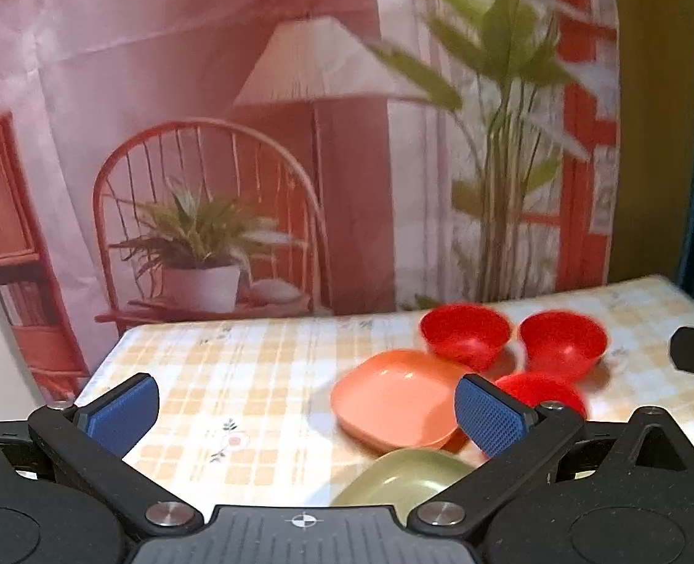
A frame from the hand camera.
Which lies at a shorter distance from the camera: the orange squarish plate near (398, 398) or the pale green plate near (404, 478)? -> The nearer one is the pale green plate.
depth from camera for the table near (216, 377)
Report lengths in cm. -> It's about 56.0 cm away.
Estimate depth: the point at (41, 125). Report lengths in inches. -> Maybe 24.1 in.
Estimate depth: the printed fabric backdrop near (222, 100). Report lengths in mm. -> Looks like 604 mm.
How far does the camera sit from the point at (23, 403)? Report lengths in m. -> Roughly 0.987 m from the viewpoint.
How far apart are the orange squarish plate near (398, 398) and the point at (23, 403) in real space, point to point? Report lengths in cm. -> Around 105.9 cm, point to point.
